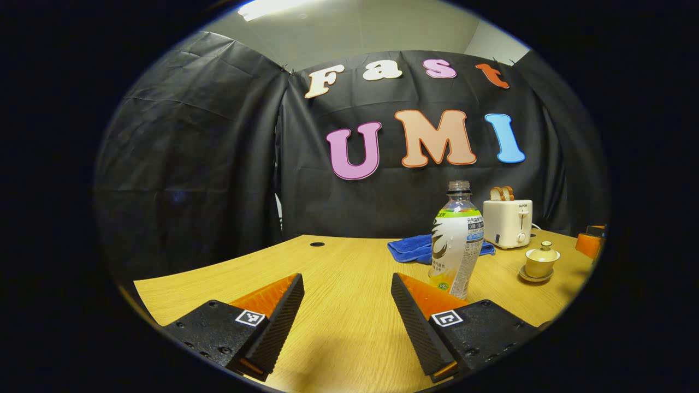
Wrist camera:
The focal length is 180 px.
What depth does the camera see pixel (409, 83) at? approx. 68.5 cm
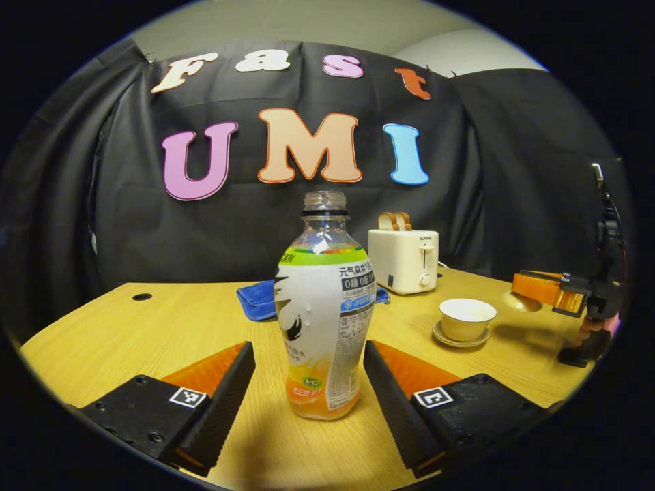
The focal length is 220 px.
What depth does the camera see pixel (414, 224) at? approx. 79.3 cm
